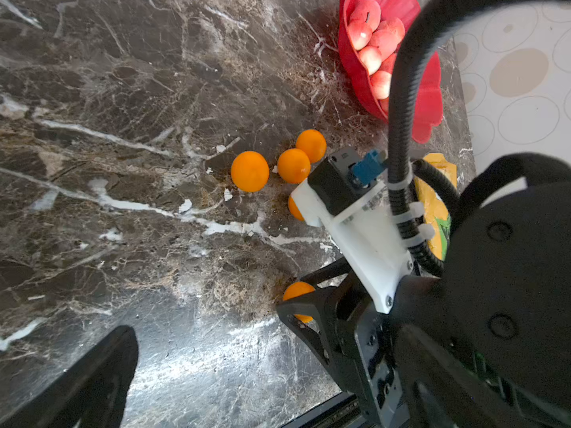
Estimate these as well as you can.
If each object's y is its pixel distance from the top edge of the image, which is farther from zero, the small orange fruit at (249,171) or the marble? -> the small orange fruit
From the camera's perspective, if the gripper moves sideways to knock the marble aside, is the gripper side closest to the marble its left or right? -> left
Trimming the image from the bottom edge upward, which of the small orange fruit at (249,171) or the marble stays visible longer? -> the marble
Reading the scene right to left like a line of text, which comes first, the marble or the small orange fruit at (249,171)? -> the small orange fruit
